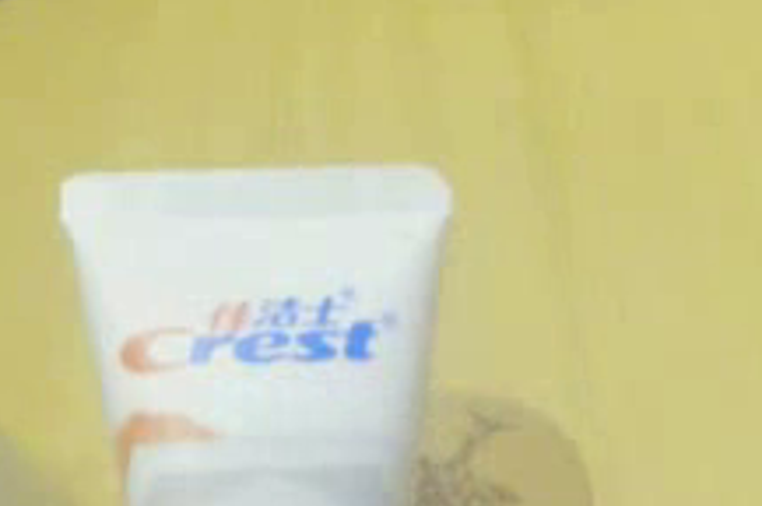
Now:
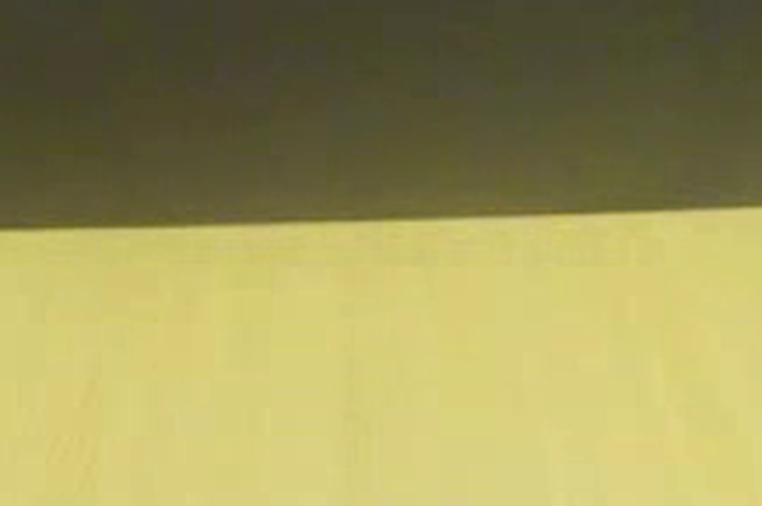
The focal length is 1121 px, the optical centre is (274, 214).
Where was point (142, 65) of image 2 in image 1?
out of view
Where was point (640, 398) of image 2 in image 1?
out of view
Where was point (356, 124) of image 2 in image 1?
out of view
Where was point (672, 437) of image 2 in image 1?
out of view
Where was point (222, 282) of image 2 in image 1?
out of view
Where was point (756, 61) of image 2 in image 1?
out of view
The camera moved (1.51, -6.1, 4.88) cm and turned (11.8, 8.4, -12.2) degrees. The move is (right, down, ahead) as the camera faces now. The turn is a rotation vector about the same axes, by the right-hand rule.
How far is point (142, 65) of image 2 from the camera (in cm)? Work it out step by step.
In image 1: out of view, so can't triangulate
Depth: about 56.1 cm
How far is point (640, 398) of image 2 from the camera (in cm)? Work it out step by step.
In image 1: out of view, so can't triangulate
Depth: about 41.0 cm
